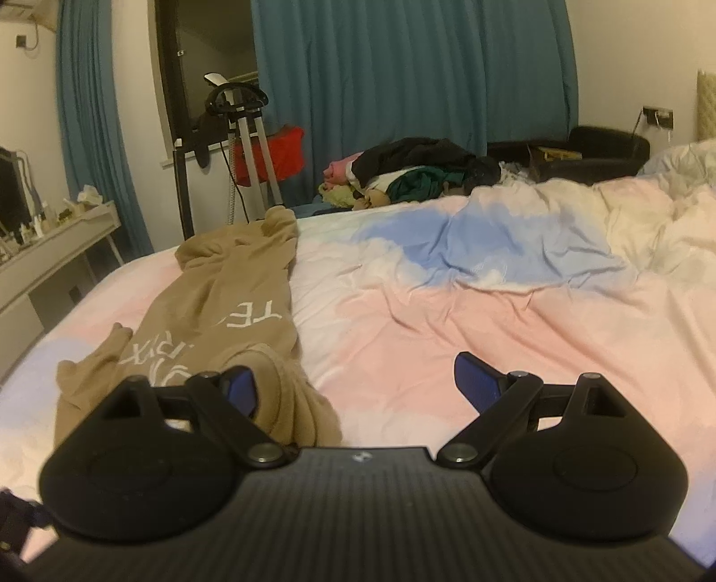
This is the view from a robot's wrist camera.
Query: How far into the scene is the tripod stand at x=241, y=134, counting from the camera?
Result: 101.4 cm
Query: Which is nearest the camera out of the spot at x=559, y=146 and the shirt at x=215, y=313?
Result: the shirt at x=215, y=313
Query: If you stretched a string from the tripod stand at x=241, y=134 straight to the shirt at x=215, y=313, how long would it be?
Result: 84.1 cm
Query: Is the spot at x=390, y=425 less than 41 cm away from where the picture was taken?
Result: yes
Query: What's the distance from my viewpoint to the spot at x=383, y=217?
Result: 59.9 cm
